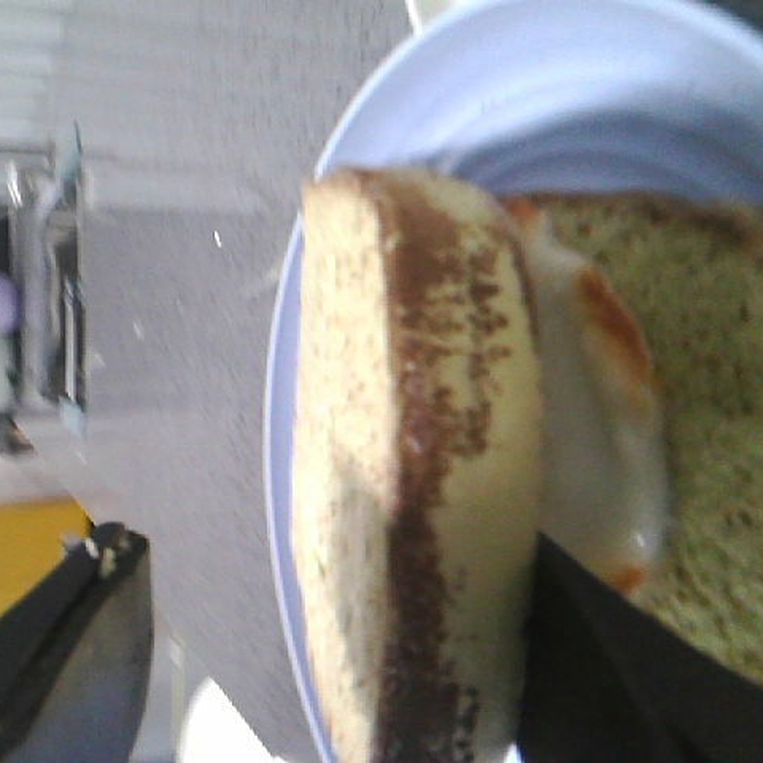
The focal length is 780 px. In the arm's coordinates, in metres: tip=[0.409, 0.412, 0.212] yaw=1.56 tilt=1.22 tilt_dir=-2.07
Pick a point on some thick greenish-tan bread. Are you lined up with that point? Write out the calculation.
Thick greenish-tan bread: at (708, 277)
Going straight down, the gripper lands at: (340, 575)
Offset right in the picture ≈ 0.021 m
Offset up in the picture ≈ 0.044 m
Picture right, in the arm's axes = (cos(yaw), sin(yaw)) = (cos(1.56), sin(1.56)) = (0.011, 1.000)
Picture up, in the arm's axes = (-sin(yaw), cos(yaw)) = (-1.000, 0.011)
Move = offset right × picture right + offset up × picture up = 0.021 × (0.011, 1.000) + 0.044 × (-1.000, 0.011) = (-0.044, 0.021) m
Target = tip + move = (0.409, 0.412) + (-0.044, 0.021) = (0.365, 0.433) m
Distance to move = √((-0.044)² + 0.021²) = 0.049 m
Lined up (within 0.02 m)? 0.049 ≥ 0.02, so no
